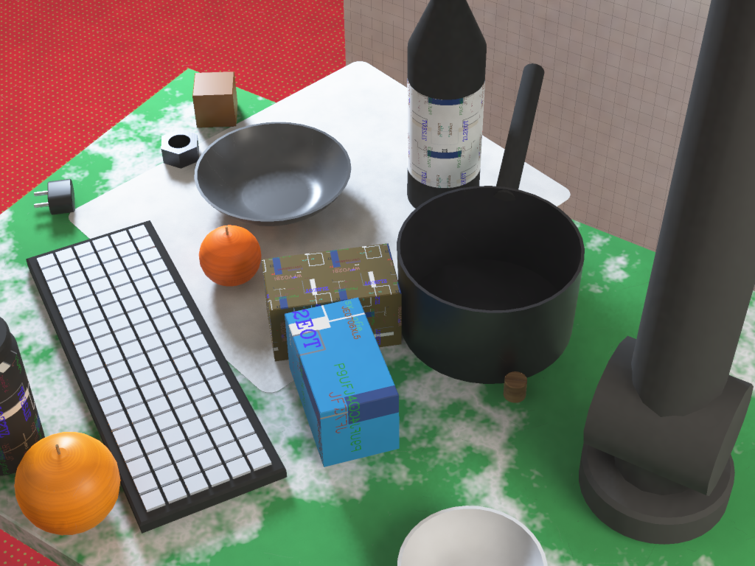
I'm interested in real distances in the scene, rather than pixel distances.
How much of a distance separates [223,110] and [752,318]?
61.1 cm

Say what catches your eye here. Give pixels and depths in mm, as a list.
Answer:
- block (215, 99): 1447 mm

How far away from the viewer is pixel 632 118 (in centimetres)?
167.0

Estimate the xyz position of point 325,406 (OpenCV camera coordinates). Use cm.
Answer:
(-4.3, 10.2, 108.3)

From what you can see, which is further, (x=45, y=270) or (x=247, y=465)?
(x=45, y=270)

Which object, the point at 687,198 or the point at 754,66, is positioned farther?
the point at 687,198

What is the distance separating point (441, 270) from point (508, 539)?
32.8 centimetres

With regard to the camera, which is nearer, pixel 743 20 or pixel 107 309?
pixel 743 20

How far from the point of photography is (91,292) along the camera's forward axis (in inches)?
49.68

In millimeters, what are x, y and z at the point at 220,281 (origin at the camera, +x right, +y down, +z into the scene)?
(-152, -2, 1265)

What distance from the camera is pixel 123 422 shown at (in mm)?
1145

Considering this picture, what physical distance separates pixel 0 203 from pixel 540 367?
151.9 cm

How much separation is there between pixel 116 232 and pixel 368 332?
0.330 metres

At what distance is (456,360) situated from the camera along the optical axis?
1.180 meters

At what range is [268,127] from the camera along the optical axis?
55.81 inches

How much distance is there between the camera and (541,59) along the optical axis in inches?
66.74

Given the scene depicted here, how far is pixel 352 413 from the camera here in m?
1.090

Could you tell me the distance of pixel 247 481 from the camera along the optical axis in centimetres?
110.1
